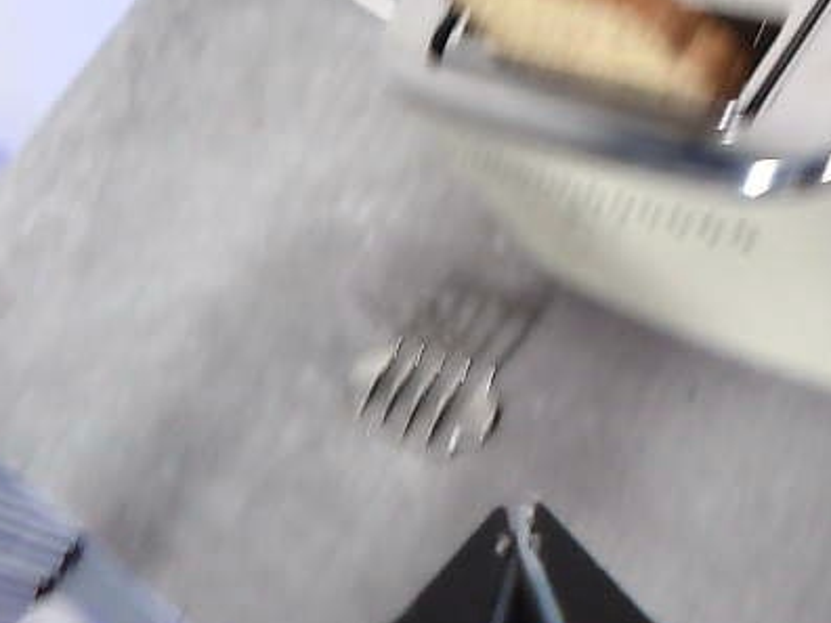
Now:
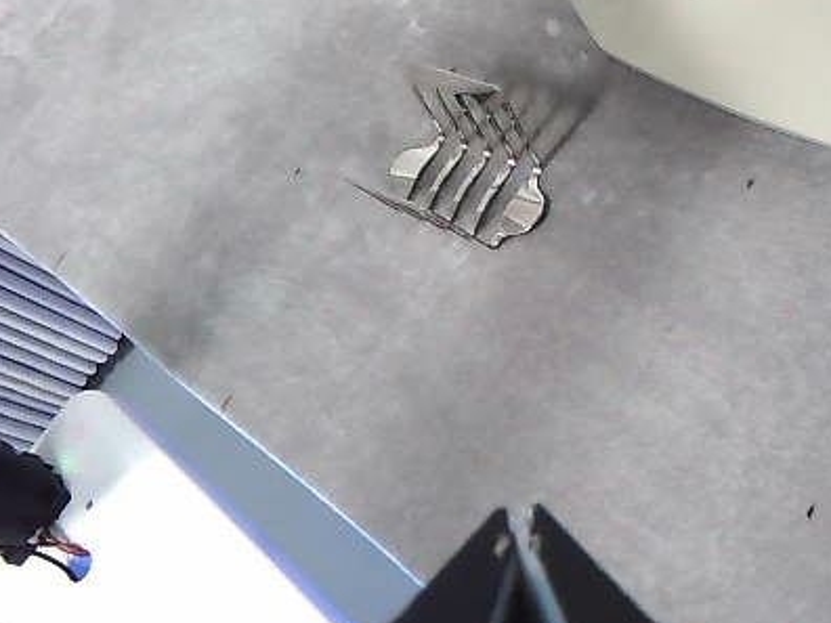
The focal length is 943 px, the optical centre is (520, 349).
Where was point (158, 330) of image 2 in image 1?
[120, 535]
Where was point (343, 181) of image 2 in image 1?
[303, 386]
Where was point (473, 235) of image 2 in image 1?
[428, 443]
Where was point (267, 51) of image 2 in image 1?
[234, 261]
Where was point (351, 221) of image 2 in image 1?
[310, 427]
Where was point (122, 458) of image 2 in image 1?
out of view
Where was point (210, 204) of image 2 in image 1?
[174, 412]
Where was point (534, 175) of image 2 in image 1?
[486, 380]
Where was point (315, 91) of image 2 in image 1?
[279, 300]
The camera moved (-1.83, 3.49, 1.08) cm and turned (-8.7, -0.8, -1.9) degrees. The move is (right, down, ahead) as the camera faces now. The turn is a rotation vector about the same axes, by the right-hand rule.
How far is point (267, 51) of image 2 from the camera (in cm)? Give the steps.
Match in image 1: (234, 261)
Lens distortion: small
Without the rotation = (234, 261) rotated by (8.7, 0.8, 1.9) degrees = (246, 104)
Shift in y = 104 − 51 = 53 px
Pixels from centre = 104 − 349 = -245 px
Depth = (focal length × move down − pixels from centre × move ahead) / shift = (943 × 3.49 − (-245) × 1.08) / 53 = (3291.07 − (-264.6)) / 53 = 3555.67 / 53 = 67.1 cm
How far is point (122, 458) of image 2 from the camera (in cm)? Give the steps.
Match in image 1: out of view, so can't triangulate
Depth ≈ 59.5 cm
